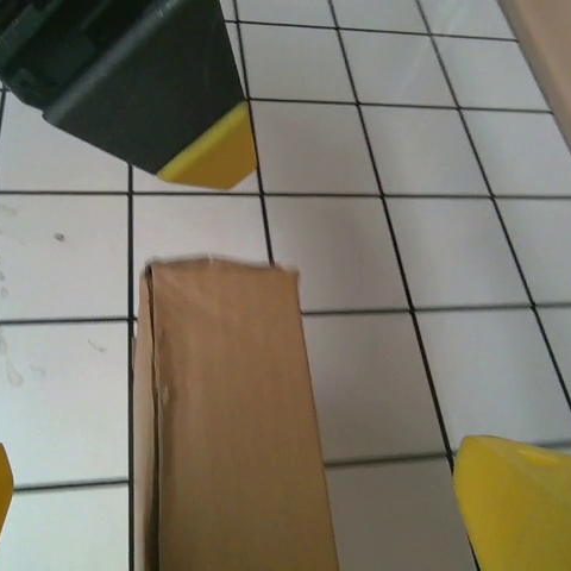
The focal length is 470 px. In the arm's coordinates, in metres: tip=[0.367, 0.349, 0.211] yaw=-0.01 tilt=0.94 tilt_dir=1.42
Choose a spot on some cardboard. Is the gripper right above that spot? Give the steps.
Cardboard: pixel (230, 484)
Going straight down, the gripper lands at: (208, 478)
Offset right in the picture ≈ 0.006 m
Offset up in the picture ≈ -0.002 m
Picture right, in the arm's axes = (cos(yaw), sin(yaw)) = (cos(-0.01), sin(-0.01)) = (1.000, -0.010)
Picture up, in the arm's axes = (-sin(yaw), cos(yaw)) = (0.010, 1.000)
Move = offset right × picture right + offset up × picture up = 0.006 × (1.000, -0.010) + (-0.002) × (0.010, 1.000) = (0.006, -0.002) m
Goal = tip + move = (0.367, 0.349) + (0.006, -0.002) = (0.373, 0.347) m
Length of the move = √(0.006² + (-0.002)²) = 0.006 m
Lined up (within 0.02 m)? 0.006 < 0.02, so yes
